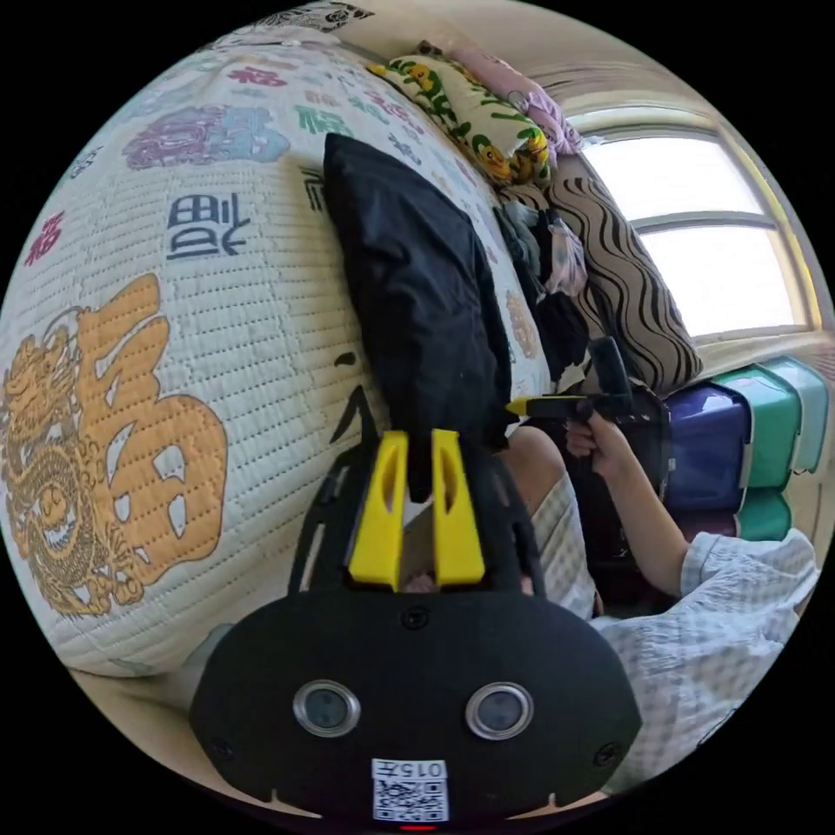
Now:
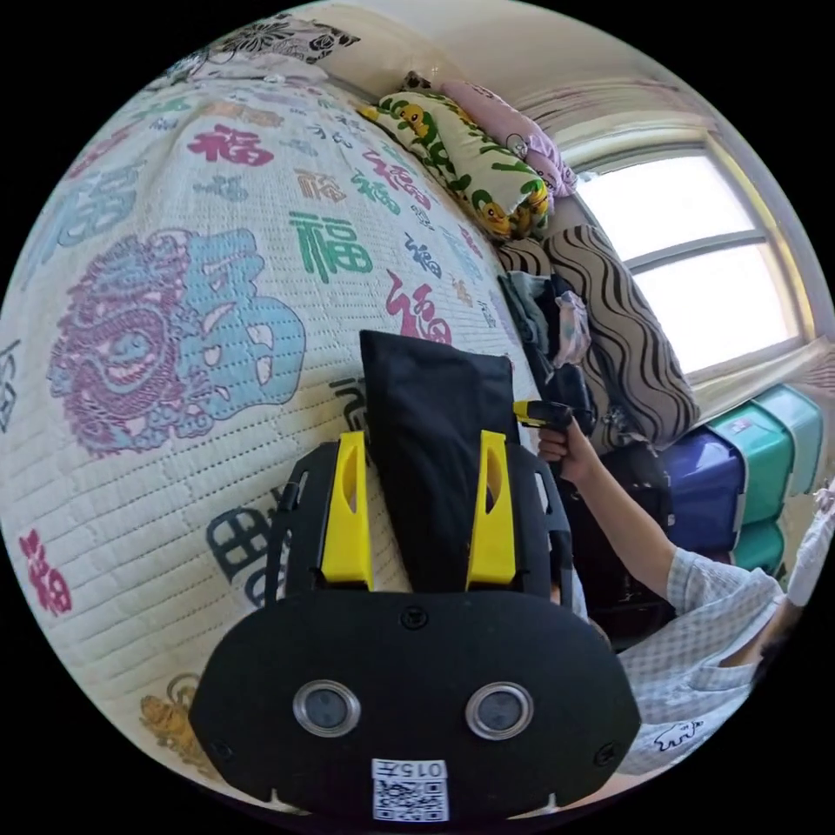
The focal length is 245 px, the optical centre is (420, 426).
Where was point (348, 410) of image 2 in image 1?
[309, 182]
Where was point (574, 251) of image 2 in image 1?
[573, 198]
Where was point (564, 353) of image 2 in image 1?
[557, 277]
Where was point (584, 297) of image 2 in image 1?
[581, 239]
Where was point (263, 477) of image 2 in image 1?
[232, 187]
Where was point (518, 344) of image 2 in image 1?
[506, 255]
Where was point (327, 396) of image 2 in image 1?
[296, 171]
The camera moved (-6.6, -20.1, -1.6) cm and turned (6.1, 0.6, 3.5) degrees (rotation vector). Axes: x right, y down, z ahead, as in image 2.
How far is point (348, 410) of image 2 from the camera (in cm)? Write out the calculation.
Same point in image 1: (309, 182)
Lens distortion: too large to triangulate
Estimated depth ~ 18.8 cm
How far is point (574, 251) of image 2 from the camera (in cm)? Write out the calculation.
Same point in image 1: (573, 198)
Lens distortion: too large to triangulate
Estimated depth ~ 78.1 cm
